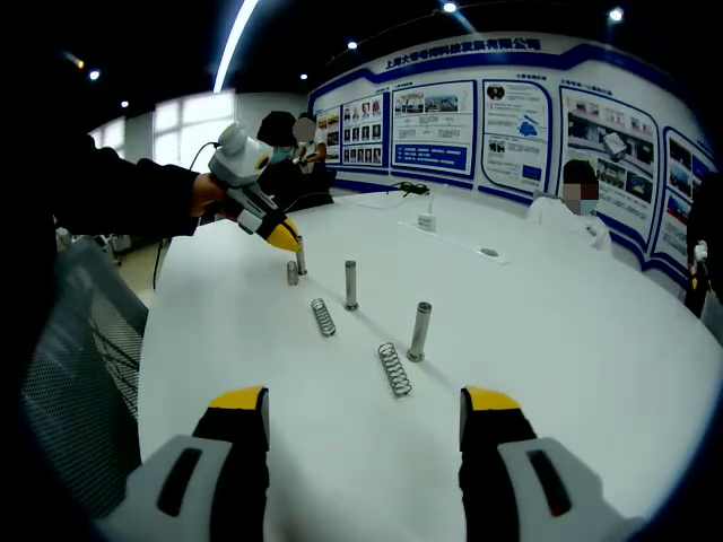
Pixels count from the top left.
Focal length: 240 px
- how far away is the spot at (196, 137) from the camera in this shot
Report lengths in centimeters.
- 285.1 cm, roughly.
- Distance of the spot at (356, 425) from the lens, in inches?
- Estimated at 5.8 in.
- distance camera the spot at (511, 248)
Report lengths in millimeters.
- I'd estimate 469 mm.
